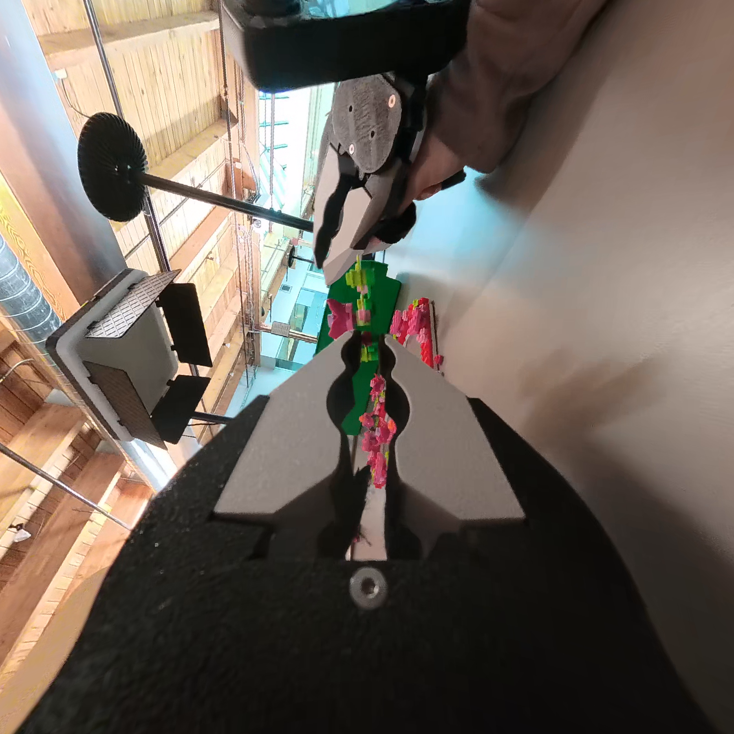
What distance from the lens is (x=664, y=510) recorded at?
0.252 ft

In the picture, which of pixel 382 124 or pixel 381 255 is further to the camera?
pixel 381 255

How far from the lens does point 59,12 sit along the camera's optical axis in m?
2.492

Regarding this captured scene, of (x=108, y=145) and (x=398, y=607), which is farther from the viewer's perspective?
(x=108, y=145)

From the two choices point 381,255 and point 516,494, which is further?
point 381,255

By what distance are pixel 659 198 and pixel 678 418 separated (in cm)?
6.8

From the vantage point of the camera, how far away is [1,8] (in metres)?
1.290

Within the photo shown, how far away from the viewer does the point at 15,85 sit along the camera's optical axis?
1.479 meters

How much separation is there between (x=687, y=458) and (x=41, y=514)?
16.917ft

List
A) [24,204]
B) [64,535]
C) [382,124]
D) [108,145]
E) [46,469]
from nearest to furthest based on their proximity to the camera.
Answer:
[382,124] → [108,145] → [24,204] → [46,469] → [64,535]

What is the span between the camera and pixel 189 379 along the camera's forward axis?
0.735 meters

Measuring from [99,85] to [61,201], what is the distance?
206.1 cm

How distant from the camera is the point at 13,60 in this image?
55.58 inches

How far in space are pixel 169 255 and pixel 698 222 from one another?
231.44 inches

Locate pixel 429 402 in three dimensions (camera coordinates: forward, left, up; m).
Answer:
(0.093, -0.019, -0.011)

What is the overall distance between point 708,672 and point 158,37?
16.664 ft

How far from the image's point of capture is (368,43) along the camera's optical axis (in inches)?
6.08

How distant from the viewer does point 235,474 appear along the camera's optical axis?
0.234ft

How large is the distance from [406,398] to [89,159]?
175.3 centimetres

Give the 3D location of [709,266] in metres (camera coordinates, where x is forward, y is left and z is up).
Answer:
(0.079, -0.086, 0.025)

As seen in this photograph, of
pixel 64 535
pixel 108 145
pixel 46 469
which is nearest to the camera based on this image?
pixel 108 145

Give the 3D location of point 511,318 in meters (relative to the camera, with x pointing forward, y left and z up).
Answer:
(0.162, -0.074, 0.024)

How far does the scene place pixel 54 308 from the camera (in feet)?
7.795
